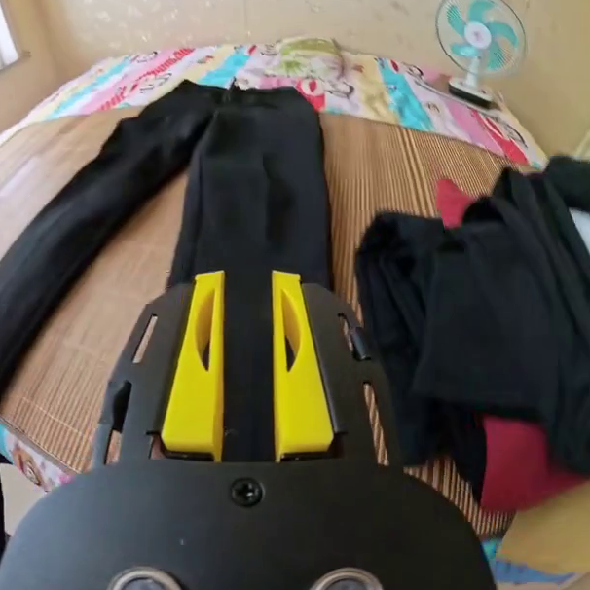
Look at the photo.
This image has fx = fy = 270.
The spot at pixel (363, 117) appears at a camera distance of 597 millimeters.
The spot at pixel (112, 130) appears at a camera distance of 523 millimeters.
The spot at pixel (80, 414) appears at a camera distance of 228 millimeters.
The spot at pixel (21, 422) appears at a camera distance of 205 millimeters.
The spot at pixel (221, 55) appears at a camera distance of 838 millimeters.
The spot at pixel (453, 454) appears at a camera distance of 246 millimeters.
